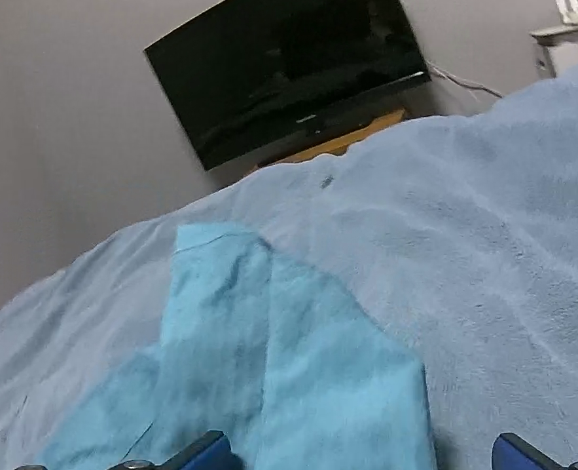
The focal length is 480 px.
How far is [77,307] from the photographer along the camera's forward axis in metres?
0.637

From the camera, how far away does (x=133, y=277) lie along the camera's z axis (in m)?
0.613

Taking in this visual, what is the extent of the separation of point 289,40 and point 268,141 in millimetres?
306

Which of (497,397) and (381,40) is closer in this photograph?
(497,397)

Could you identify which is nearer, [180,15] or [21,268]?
[180,15]

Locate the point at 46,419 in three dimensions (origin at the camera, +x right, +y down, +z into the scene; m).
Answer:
(-0.222, 0.152, 0.380)

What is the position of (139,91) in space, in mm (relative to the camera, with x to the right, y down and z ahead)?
(-535, -520, 1657)

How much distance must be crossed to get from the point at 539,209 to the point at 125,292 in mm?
470

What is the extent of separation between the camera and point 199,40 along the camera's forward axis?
4.509ft

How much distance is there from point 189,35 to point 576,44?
41.85 inches

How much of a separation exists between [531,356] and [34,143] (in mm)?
2129

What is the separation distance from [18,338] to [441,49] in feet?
4.044

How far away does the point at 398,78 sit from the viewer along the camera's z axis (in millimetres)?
1278

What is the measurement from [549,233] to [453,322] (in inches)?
3.54

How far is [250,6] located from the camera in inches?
51.13

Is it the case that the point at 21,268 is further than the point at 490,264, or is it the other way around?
the point at 21,268

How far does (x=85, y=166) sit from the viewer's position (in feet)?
6.069

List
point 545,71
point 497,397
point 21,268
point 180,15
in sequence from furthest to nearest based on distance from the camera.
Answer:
point 21,268
point 180,15
point 545,71
point 497,397

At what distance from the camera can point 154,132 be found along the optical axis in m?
1.697

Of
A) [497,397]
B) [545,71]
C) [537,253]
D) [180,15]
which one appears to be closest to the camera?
[497,397]

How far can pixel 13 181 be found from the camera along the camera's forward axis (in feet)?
6.618

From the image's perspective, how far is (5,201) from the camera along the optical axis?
203.7 centimetres

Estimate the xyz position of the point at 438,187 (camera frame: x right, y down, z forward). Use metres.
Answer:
(0.128, -0.044, 0.415)
